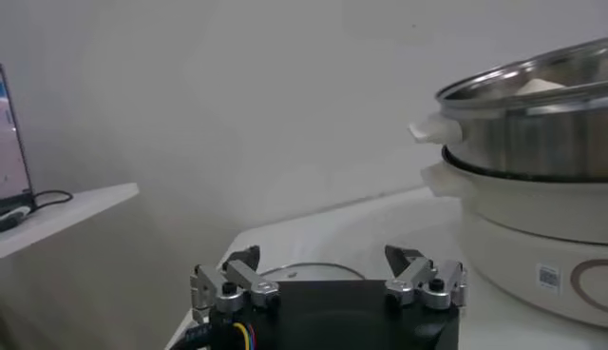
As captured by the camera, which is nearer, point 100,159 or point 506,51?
point 506,51

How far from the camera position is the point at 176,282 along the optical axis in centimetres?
83.6

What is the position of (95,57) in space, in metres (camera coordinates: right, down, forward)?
(-0.454, -0.258, 0.663)

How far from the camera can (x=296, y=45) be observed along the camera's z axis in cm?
61.3

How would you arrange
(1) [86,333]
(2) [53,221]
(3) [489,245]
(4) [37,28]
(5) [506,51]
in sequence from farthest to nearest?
(1) [86,333] → (4) [37,28] → (5) [506,51] → (2) [53,221] → (3) [489,245]

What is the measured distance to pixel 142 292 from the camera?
0.859m

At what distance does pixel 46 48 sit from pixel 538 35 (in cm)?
99.0

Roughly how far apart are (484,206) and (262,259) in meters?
0.391

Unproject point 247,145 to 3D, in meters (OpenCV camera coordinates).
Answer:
(-0.132, -0.072, 0.690)

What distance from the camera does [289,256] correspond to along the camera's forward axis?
1.836 ft

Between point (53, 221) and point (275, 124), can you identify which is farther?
point (275, 124)

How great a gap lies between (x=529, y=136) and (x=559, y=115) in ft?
0.079

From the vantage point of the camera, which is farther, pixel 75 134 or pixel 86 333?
pixel 86 333

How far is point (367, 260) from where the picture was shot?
0.480 m

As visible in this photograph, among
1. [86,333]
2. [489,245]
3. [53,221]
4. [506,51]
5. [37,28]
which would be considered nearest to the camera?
[489,245]

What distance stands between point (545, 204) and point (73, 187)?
93.3 centimetres

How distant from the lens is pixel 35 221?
1.375ft

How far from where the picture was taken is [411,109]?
0.629 meters

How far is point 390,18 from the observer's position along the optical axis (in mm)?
580

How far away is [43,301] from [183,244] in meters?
0.513

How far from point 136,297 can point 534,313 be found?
92.3 centimetres

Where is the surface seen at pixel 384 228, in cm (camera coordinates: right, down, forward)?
(13.8, 9.1, 55.9)

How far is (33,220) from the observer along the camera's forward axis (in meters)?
0.429
